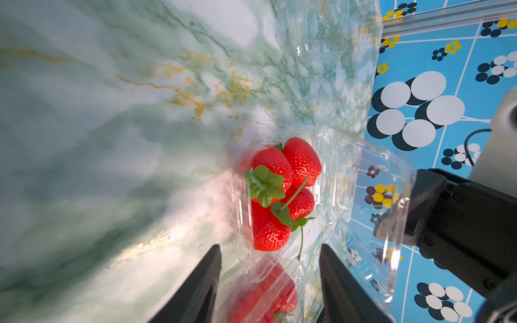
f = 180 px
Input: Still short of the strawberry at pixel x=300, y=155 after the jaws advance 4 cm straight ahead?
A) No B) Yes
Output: B
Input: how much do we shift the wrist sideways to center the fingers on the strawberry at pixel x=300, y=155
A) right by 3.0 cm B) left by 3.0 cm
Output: A
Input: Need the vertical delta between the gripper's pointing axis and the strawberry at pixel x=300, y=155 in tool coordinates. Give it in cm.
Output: up by 1.4 cm
